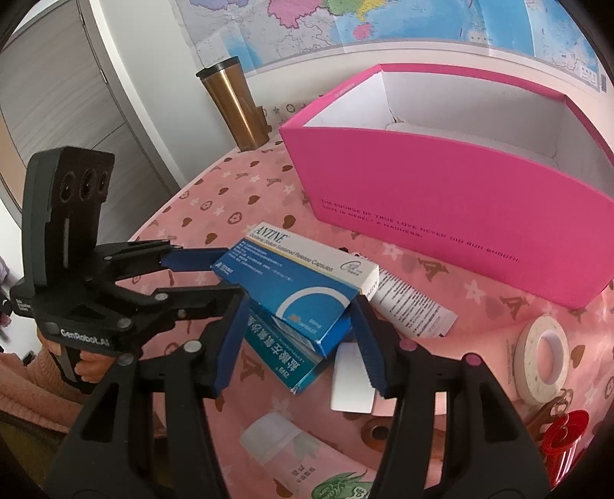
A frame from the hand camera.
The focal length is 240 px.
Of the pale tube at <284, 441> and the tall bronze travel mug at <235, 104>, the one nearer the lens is the pale tube.
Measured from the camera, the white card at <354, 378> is 10.2cm away.
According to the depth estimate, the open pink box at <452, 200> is 11.9cm from the camera.
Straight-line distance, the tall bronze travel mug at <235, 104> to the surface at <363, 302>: 41.5cm.
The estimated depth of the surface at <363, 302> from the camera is 10.1cm.
